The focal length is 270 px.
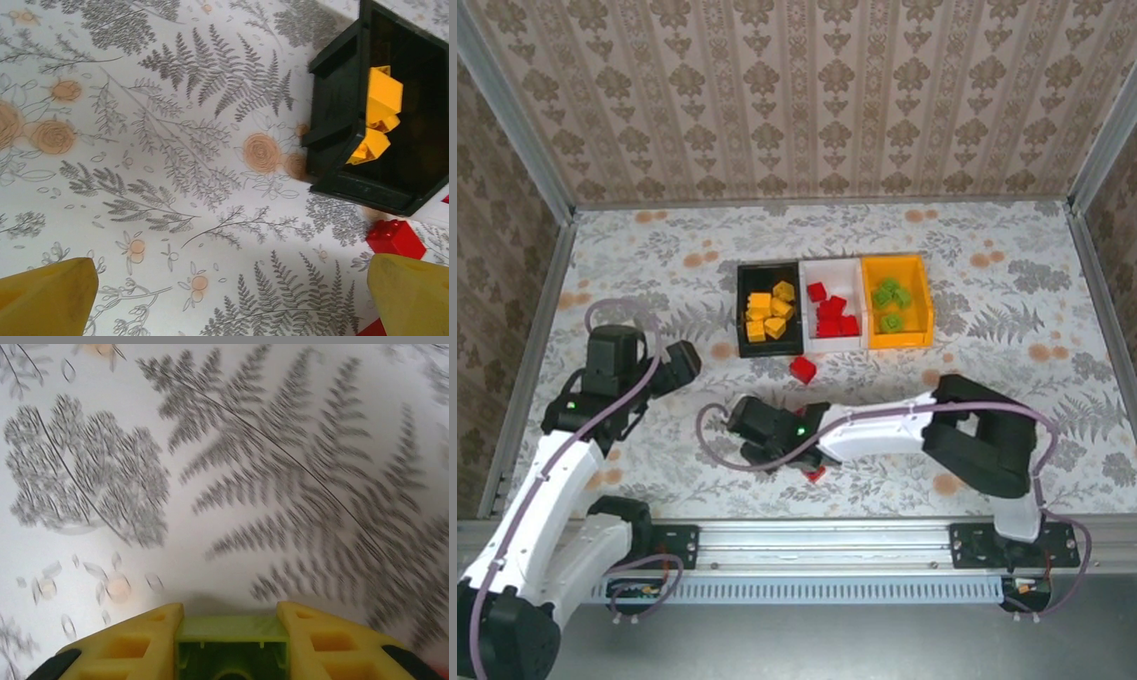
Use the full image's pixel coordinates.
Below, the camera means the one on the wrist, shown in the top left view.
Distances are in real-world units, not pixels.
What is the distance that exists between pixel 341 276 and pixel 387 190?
9.5 cm

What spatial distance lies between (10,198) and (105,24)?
16.2 cm

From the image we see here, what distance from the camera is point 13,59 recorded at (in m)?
0.206

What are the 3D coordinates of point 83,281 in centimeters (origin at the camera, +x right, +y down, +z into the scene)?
(-4.6, 3.6, 8.7)

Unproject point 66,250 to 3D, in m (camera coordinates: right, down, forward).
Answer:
(-0.114, 0.058, 0.192)

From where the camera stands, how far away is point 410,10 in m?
0.410

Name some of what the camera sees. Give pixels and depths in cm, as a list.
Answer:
- red lego (395, 238): 26.2 cm
- black bin (405, 157): 28.6 cm

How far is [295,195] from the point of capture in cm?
26.9

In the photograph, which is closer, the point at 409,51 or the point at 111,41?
the point at 111,41

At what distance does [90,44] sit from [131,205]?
0.141 m

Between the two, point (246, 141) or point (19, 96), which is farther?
point (246, 141)

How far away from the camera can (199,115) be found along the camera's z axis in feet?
0.823

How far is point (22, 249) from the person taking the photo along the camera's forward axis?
183 mm

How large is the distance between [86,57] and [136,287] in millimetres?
190

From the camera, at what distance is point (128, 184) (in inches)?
8.51

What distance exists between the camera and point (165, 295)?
20.9cm

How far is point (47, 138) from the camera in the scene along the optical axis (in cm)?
20.3

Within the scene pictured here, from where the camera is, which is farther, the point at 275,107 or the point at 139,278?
the point at 275,107
